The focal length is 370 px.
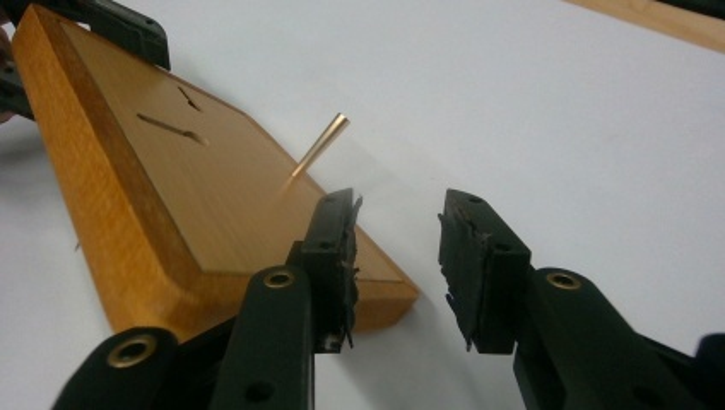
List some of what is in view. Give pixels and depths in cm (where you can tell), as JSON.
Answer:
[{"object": "peg", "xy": [317, 147]}, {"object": "board", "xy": [170, 197], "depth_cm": 10.6}]

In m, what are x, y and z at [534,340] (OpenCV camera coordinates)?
(0.031, 0.024, 0.066)

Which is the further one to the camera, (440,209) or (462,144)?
(462,144)

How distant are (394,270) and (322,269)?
105 mm

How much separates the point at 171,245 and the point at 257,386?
0.057 metres

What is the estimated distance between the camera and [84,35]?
171 millimetres

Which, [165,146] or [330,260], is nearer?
[330,260]

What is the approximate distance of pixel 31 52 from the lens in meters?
0.148

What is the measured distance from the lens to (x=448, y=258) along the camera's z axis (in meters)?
0.095

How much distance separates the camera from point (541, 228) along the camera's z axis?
192 mm

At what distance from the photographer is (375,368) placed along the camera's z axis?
15.9 centimetres

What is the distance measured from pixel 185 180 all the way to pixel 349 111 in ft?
0.546

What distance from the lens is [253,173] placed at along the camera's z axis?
6.63 inches

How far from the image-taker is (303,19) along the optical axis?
1.141 ft

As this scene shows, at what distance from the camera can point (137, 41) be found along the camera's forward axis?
18.7 cm

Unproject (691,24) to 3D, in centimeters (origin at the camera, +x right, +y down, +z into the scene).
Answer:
(26.7, -14.6, 30.0)

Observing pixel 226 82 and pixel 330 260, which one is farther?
pixel 226 82

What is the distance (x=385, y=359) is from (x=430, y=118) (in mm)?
158
